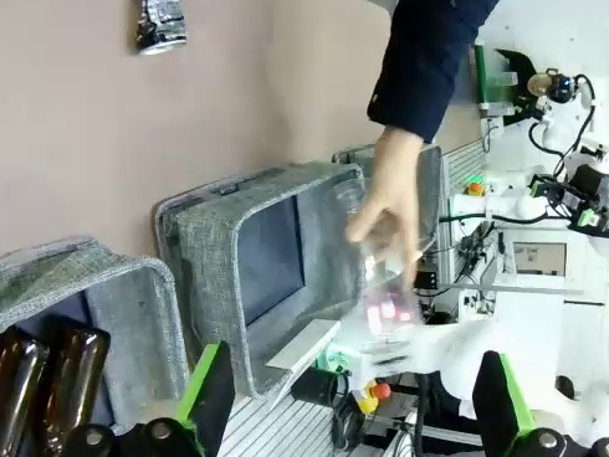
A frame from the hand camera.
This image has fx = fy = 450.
- the surface at 582,328 observed depth: 3.007 meters.
- farther item, the surface at 208,402 vs the surface at 307,85: The surface at 307,85.
- far object the surface at 323,186 vs the surface at 177,445: The surface at 323,186.
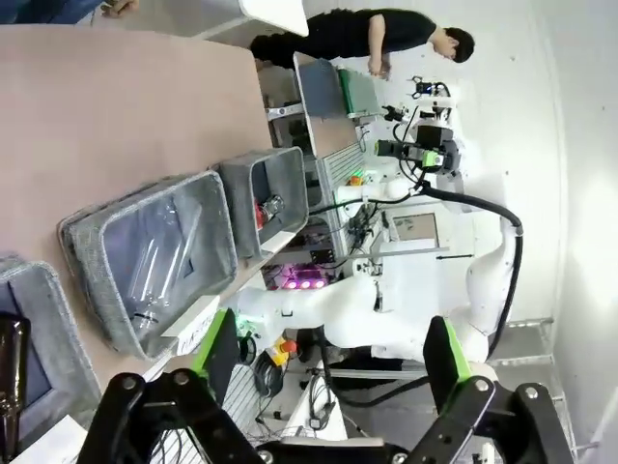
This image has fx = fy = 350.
- the surface at 13,314 observed depth: 0.301 meters.
- farther item, the surface at 142,395 vs the surface at 107,129: The surface at 107,129.
- far object the surface at 216,224 vs the surface at 541,422: The surface at 216,224.
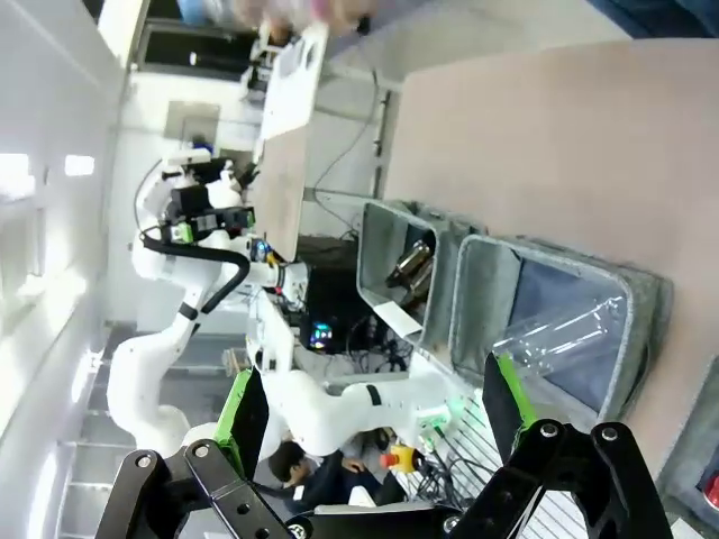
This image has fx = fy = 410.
- the surface at 20,270 observed depth: 2.371 meters.
- far object the surface at 586,248 vs the surface at 335,245: The surface at 335,245.
